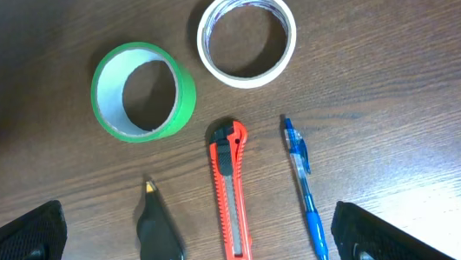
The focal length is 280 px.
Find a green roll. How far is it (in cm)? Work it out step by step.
Position in the image: (131, 55)
Endpoints: (108, 131), (173, 59)
Size in the image = sqrt((173 - 108)**2 + (131 - 59)**2) = 97 px
Actual size ~ 8.8 cm
Depth = focal length * actual size / size in the image = 280 * 8.8 / 97 = 25.4 cm
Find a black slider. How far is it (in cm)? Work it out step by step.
Position in the image: (162, 251)
Endpoints: (137, 228), (173, 224)
Size in the image = sqrt((173 - 137)**2 + (228 - 224)**2) = 36 px
Actual size ~ 3.7 cm
Depth = focal length * actual size / size in the image = 280 * 3.7 / 36 = 28.8 cm
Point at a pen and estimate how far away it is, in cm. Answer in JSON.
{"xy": [295, 142], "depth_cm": 26.5}
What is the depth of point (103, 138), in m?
0.312
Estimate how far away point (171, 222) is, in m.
0.294
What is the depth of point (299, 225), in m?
0.268
